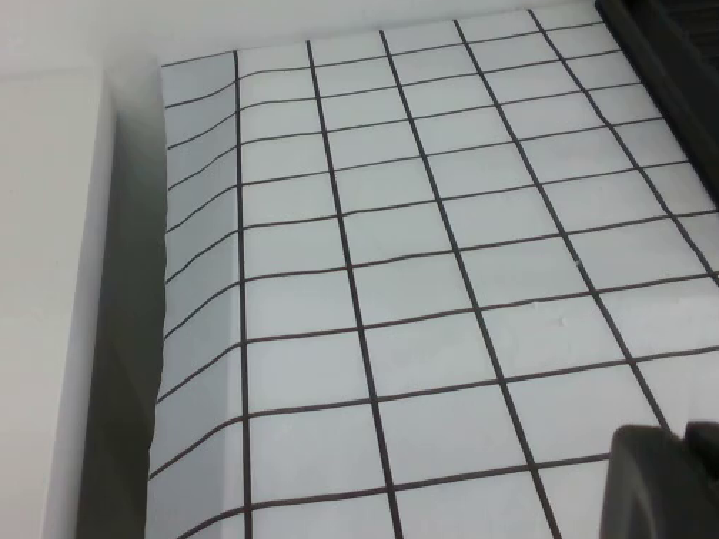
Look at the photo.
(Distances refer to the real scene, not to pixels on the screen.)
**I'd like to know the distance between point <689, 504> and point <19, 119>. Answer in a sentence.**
My estimate is 537 mm.

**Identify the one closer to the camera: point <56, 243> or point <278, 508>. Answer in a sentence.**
It's point <278, 508>.

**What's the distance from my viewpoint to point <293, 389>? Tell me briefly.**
Roughly 377 mm.

